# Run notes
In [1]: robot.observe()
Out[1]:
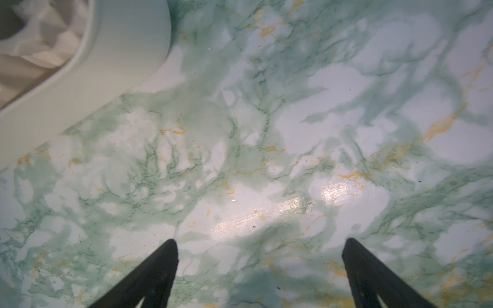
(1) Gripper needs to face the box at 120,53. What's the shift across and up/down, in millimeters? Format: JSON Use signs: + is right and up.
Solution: {"right_mm": -85, "up_mm": 91}
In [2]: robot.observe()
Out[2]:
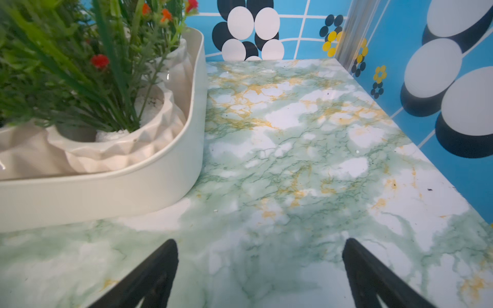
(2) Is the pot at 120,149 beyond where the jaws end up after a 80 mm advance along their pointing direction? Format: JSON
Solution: {"result": false}
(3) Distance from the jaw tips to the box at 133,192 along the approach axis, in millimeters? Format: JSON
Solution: {"result_mm": 37}
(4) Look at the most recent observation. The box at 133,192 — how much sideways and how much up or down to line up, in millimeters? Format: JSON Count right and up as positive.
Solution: {"right_mm": -89, "up_mm": 7}
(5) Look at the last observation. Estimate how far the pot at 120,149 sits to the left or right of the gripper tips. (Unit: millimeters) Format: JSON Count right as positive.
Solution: {"right_mm": -89}
